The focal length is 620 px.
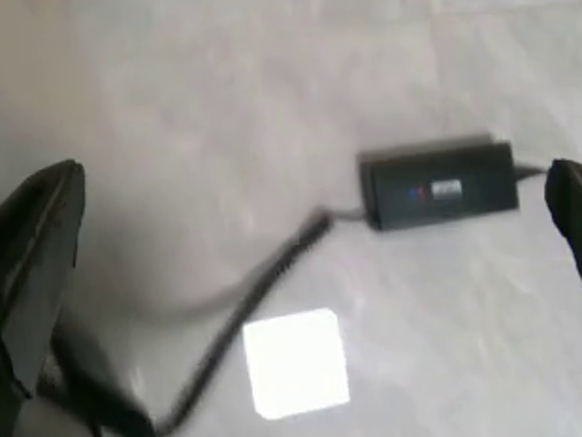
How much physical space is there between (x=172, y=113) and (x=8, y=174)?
8.54 inches

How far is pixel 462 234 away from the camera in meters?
0.820

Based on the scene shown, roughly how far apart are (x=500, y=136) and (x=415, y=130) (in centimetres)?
12.4

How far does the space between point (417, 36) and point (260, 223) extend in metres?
0.329

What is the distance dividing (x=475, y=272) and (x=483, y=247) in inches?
1.33

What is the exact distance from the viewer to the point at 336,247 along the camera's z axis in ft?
2.615

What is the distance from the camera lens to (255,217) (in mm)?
817

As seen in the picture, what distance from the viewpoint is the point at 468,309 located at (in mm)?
834

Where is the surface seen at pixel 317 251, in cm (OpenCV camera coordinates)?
(3.3, 4.1, 79.4)

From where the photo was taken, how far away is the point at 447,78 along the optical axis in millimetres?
843

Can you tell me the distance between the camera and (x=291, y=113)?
31.80 inches

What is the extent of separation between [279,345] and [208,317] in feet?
0.329

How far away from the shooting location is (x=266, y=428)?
2.679 feet

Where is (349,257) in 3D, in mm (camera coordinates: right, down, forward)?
(74, 48, 800)

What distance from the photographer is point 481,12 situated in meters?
0.845

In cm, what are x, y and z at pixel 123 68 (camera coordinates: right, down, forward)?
(-21.6, -19.4, 78.2)

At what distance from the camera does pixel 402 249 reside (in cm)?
80.8

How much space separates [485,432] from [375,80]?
501mm
